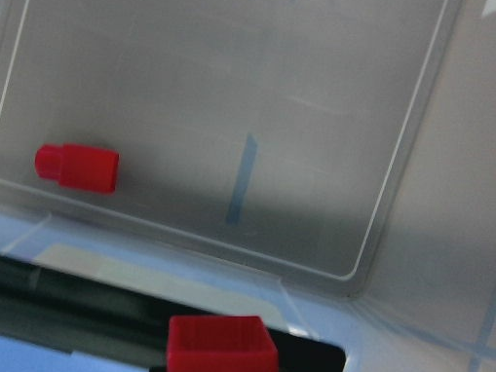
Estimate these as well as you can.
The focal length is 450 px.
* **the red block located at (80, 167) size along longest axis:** 6 cm
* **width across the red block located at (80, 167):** 3 cm
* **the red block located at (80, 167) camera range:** 32 cm
